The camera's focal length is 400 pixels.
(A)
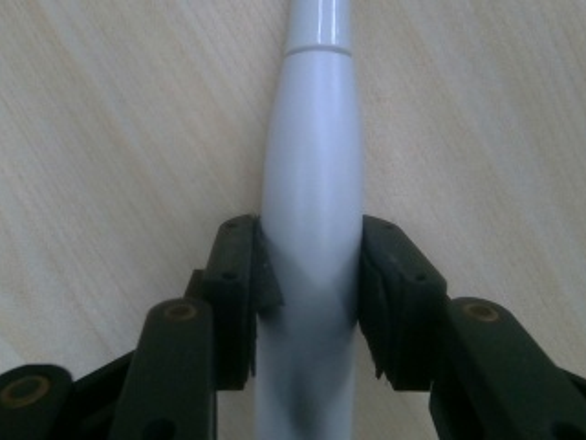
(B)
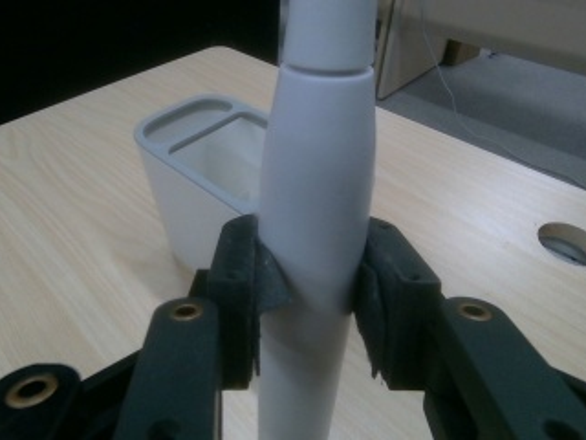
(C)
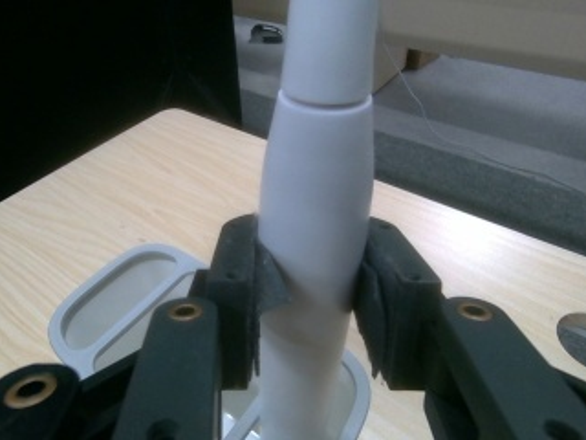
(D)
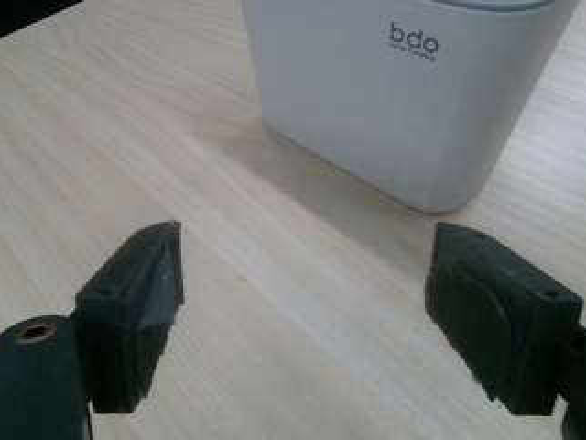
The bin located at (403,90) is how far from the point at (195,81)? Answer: About 19.7 centimeters, straight-line.
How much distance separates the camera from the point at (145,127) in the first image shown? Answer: Depth: 10.6 centimeters.
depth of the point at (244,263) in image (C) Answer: Estimated at 7.8 centimeters.
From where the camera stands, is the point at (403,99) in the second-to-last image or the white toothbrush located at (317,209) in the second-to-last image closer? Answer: the white toothbrush located at (317,209) in the second-to-last image
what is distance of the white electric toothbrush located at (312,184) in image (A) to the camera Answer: Estimated at 8.0 centimeters.
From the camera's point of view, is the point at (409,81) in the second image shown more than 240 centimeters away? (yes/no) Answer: no
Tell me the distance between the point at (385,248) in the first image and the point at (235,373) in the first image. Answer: Roughly 3.9 centimeters in a straight line.
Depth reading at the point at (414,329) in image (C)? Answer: Close to 7.6 centimeters.
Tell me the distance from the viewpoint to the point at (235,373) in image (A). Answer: The camera is 7.3 centimeters from the point at (235,373) in image (A).
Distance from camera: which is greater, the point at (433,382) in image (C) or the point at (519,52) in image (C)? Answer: The point at (519,52) in image (C).
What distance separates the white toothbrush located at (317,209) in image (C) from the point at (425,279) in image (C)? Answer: The distance is about 2.4 centimeters.
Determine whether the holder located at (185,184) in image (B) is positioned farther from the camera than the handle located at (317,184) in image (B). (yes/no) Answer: yes
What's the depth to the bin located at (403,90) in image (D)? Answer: I'd estimate 16.9 centimeters.
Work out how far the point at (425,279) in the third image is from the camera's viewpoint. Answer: Around 7.5 centimeters.
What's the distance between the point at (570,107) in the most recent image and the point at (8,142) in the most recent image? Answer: That's roughly 39.1 centimeters.
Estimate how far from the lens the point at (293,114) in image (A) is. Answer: 8.0 centimeters from the camera.
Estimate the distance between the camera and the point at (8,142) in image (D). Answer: Roughly 28.2 centimeters.
